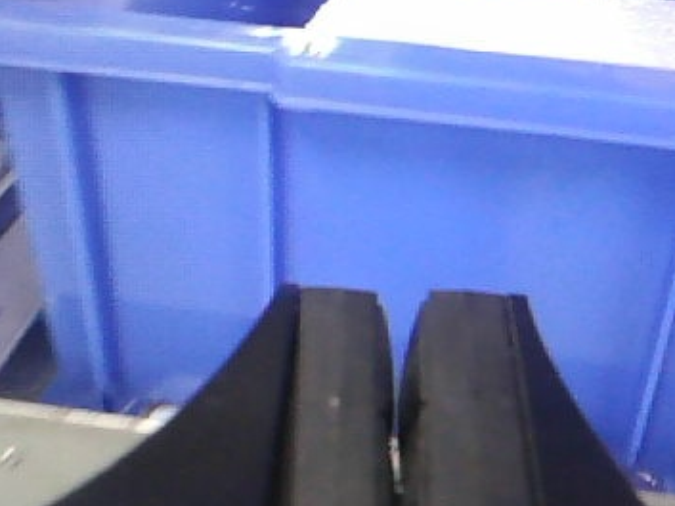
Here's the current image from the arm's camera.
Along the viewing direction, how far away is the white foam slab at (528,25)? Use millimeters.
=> About 526 millimetres
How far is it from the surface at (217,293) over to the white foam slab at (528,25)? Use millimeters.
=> About 278 millimetres
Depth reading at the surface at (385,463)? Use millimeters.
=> About 90 millimetres
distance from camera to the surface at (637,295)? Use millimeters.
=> About 316 millimetres
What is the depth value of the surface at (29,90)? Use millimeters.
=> About 303 millimetres
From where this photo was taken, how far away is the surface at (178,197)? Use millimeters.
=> About 321 millimetres
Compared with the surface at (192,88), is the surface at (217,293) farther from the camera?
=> Yes
